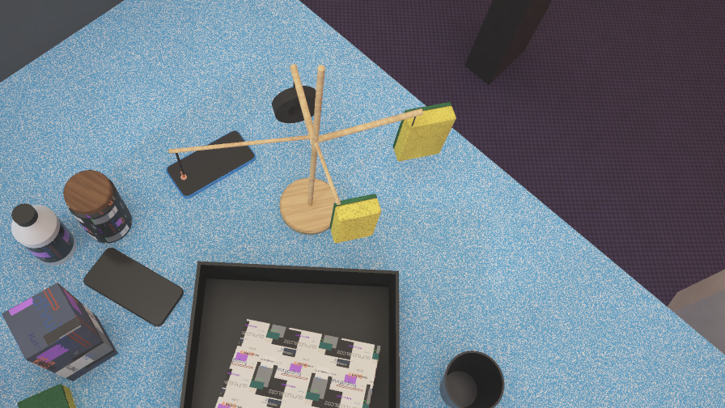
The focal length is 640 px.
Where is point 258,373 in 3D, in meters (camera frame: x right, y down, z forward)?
(-0.143, 0.232, 0.883)

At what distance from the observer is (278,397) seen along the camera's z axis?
86.2cm

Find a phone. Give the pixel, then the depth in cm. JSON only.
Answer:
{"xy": [133, 286], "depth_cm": 99.1}

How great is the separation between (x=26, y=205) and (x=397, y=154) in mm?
537

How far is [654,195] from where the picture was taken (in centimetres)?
224.1

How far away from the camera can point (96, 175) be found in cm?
92.4

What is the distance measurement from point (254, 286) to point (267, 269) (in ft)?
0.228

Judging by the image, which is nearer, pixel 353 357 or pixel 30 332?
pixel 30 332

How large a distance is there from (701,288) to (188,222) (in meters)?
1.581

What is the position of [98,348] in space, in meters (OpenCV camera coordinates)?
(-0.364, 0.199, 0.887)

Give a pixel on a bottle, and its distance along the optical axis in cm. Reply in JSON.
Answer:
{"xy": [43, 234], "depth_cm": 91.0}

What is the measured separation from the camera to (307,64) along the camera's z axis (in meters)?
1.194

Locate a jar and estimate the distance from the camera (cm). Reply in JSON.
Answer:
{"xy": [97, 206], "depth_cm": 90.6}

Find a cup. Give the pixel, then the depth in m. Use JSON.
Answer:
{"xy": [472, 381], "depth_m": 0.994}

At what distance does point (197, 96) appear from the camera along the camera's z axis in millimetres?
1143

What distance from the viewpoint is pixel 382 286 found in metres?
1.039

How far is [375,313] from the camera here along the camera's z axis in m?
1.020

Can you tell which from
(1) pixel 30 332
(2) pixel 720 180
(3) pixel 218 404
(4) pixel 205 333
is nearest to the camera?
(1) pixel 30 332

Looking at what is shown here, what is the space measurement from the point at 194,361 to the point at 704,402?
2.618 ft

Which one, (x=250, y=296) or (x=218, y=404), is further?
(x=250, y=296)

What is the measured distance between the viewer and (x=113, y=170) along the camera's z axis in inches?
42.16
